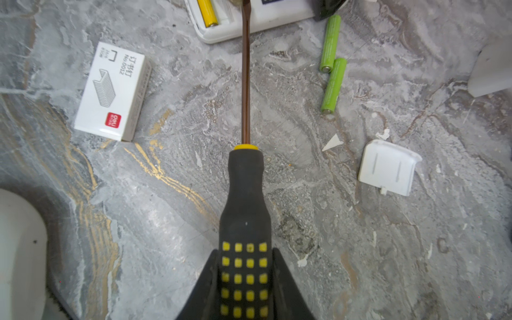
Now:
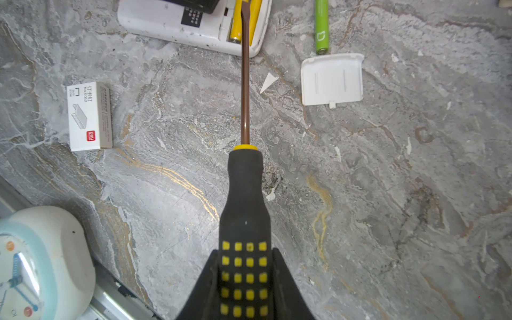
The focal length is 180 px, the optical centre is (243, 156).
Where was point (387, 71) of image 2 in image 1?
[430, 177]
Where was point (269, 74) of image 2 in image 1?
[335, 135]
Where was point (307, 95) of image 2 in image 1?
[364, 171]
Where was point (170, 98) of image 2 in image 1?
[226, 114]
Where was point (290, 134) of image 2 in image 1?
[339, 204]
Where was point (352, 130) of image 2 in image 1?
[391, 220]
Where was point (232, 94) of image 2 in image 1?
[294, 140]
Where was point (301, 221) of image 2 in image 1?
[324, 297]
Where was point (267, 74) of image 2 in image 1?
[333, 134]
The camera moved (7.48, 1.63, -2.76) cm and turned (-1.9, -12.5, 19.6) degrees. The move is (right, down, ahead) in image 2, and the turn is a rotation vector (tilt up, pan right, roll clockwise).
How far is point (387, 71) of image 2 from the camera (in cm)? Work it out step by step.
In image 1: (430, 177)
Lens distortion: small
With the camera's turn undone = (430, 177) rotated by (1.9, 12.5, -19.6) degrees = (531, 84)
Parallax in x = 531 - 387 = 144 px
Pixels from centre = 531 - 243 = 288 px
Depth = (focal length * move right - pixels from centre * move ahead) / parallax = (180 * 7.48 - 288 * (-2.76)) / 144 = (1346.4 - (-794.88)) / 144 = 2141.28 / 144 = 14.9 cm
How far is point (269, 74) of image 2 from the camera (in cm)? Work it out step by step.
In image 1: (335, 135)
Lens distortion: small
With the camera's turn undone = (335, 135) rotated by (1.9, 12.5, -19.6) degrees = (376, 84)
Parallax in x = 376 - 269 = 107 px
Pixels from centre = 376 - 243 = 133 px
Depth = (focal length * move right - pixels from centre * move ahead) / parallax = (180 * 7.48 - 133 * (-2.76)) / 107 = (1346.4 - (-367.08)) / 107 = 1713.48 / 107 = 16.0 cm
